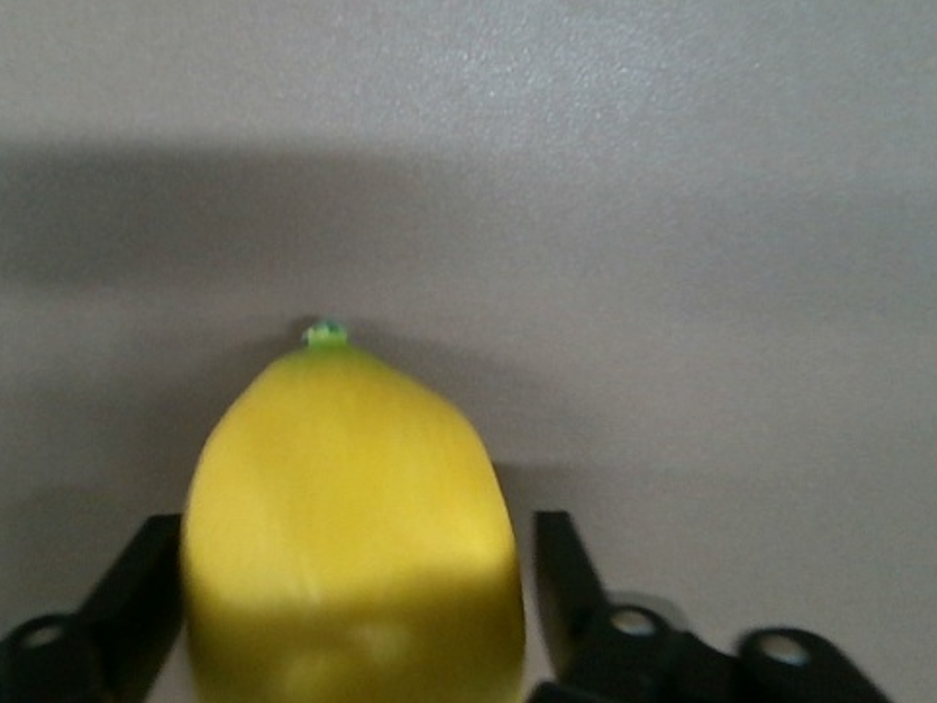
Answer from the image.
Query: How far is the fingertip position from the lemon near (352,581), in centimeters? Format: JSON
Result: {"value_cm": 5.3}
